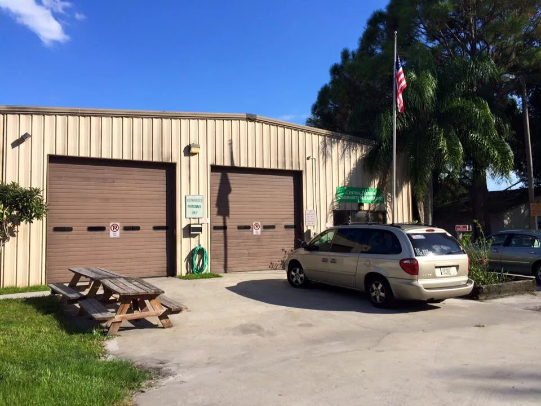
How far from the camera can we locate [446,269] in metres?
8.54

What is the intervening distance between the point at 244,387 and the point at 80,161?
382 inches

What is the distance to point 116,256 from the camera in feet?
42.0

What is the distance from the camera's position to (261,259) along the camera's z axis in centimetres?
1522

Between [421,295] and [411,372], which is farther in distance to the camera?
[421,295]

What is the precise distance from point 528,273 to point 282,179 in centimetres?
811

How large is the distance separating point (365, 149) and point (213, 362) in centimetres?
1378

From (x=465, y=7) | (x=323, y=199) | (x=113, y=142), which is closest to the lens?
(x=113, y=142)

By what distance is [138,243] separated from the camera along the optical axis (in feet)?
43.2

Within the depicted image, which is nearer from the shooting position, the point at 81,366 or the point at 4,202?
the point at 81,366

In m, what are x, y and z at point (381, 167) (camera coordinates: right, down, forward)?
(4.38, -1.41, 17.61)

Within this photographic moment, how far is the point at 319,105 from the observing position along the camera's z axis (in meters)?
26.7

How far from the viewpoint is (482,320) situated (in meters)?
8.04

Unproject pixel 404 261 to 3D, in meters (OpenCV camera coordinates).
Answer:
(2.50, 1.10, 8.35)

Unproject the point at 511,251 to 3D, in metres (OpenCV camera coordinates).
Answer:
(7.01, 1.42, 12.98)

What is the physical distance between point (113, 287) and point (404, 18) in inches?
802

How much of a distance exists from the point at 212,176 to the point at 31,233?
545 cm

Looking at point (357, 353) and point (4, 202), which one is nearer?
point (357, 353)

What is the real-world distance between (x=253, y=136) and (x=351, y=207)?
4868mm

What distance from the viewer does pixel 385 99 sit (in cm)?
2161

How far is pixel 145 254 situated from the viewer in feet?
43.4

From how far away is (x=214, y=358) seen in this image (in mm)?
5898

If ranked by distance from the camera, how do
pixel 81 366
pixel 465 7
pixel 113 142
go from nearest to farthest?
pixel 81 366
pixel 113 142
pixel 465 7
